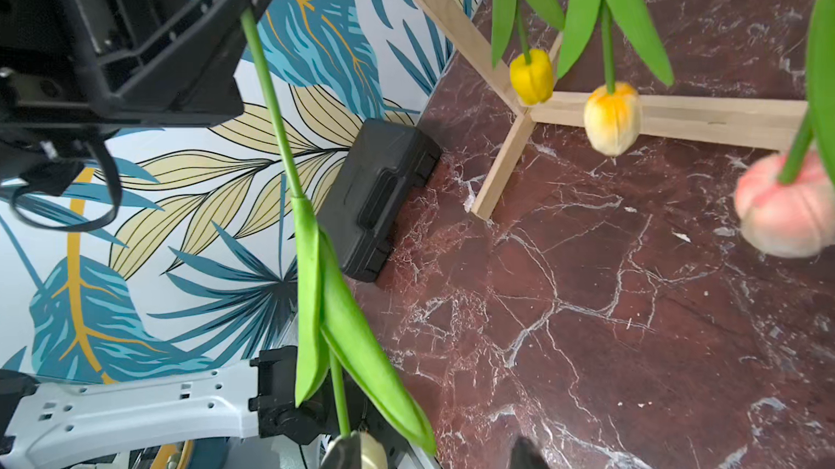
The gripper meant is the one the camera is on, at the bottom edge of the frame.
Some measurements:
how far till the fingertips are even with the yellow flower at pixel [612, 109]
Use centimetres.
Around 19.0 cm to go.

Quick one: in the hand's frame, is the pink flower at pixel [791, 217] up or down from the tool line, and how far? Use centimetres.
Go 2.2 cm up.

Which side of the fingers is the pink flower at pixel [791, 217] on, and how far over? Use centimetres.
Around 16.7 cm to the right.

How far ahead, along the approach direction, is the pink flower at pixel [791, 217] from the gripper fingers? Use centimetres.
Looks like 9.8 cm.

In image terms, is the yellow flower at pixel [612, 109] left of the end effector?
Nope.

